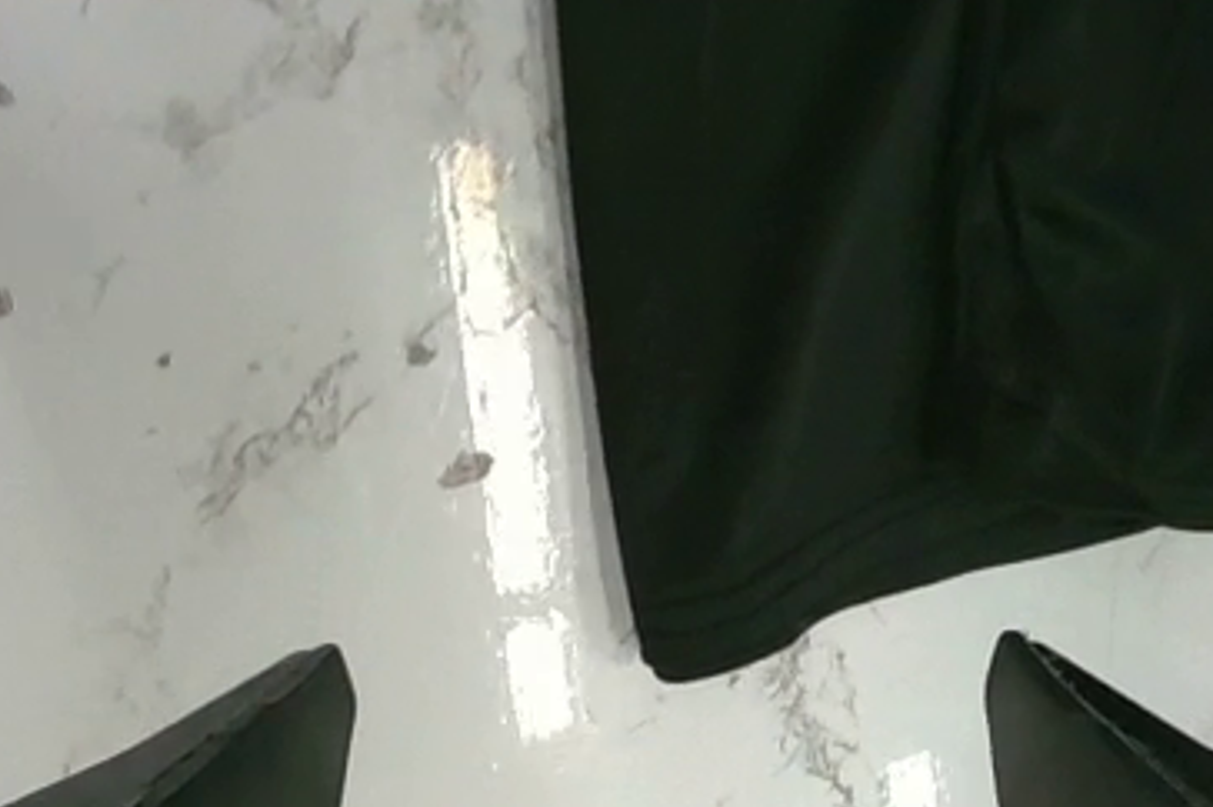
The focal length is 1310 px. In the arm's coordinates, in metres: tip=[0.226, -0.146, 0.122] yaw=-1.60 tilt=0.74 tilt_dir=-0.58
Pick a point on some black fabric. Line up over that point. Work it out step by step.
Black fabric: at (948, 1)
Where the gripper would land: (408, 470)
Error right in the picture ≈ 0.110 m
Error up in the picture ≈ 0.087 m
Picture right, in the arm's axes = (cos(yaw), sin(yaw)) = (cos(-1.60), sin(-1.60)) = (-0.029, -1.000)
Picture up, in the arm's axes = (-sin(yaw), cos(yaw)) = (1.000, -0.029)
Move = error right × picture right + error up × picture up = 0.110 × (-0.029, -1.000) + 0.087 × (1.000, -0.029) = (0.084, -0.113) m
Target = tip + move = (0.226, -0.146) + (0.084, -0.113) = (0.310, -0.259) m
Length of the move = √(0.084² + (-0.113)²) = 0.141 m
Lined up already (within 0.02 m)? 0.141 ≥ 0.02, so no
